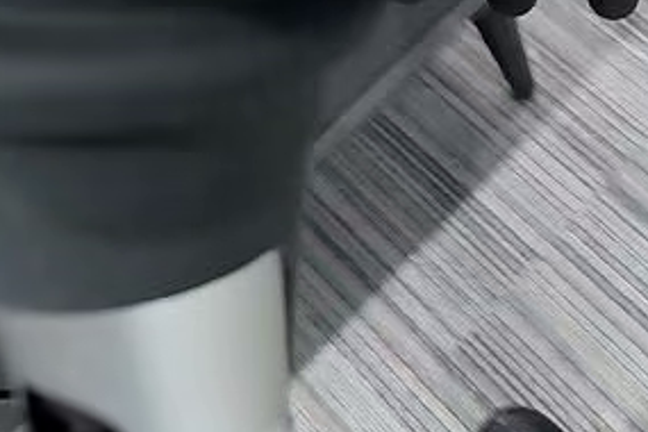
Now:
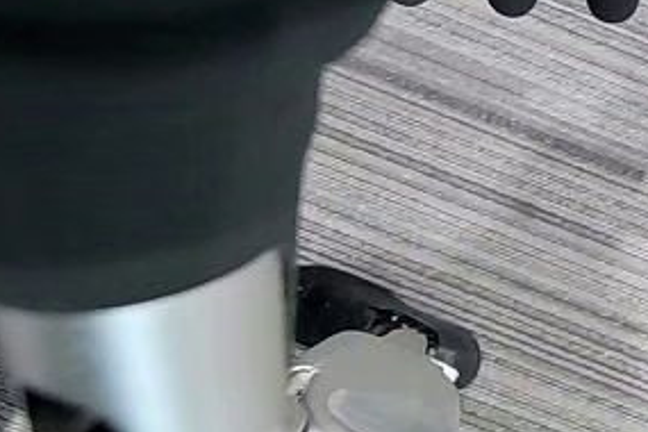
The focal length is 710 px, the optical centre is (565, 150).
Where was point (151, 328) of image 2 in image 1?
on the gripper
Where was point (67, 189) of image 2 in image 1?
on the gripper
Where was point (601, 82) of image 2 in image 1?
out of view
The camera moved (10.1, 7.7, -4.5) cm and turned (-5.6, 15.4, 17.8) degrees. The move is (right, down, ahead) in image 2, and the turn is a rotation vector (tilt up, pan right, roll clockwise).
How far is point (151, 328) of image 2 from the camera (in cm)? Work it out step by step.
In image 1: it moves with the camera, so can't triangulate
Depth ~ 6.4 cm
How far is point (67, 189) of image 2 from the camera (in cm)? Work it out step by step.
In image 1: it moves with the camera, so can't triangulate
Depth ~ 5.4 cm
